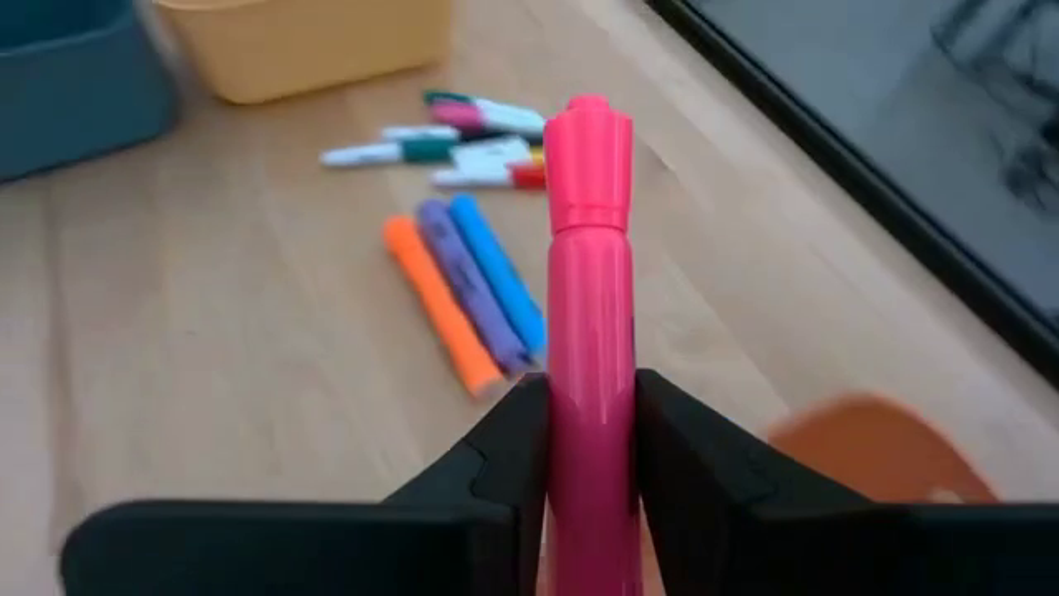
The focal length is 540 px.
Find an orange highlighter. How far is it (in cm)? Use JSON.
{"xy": [475, 366], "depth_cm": 27.1}
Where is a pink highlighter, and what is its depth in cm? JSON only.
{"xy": [593, 499], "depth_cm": 9.2}
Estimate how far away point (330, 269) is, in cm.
31.4
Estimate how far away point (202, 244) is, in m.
0.315
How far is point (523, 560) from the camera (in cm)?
6.5
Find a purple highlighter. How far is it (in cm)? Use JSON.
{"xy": [439, 232], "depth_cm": 31.3}
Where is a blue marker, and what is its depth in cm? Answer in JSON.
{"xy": [498, 270], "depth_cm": 30.3}
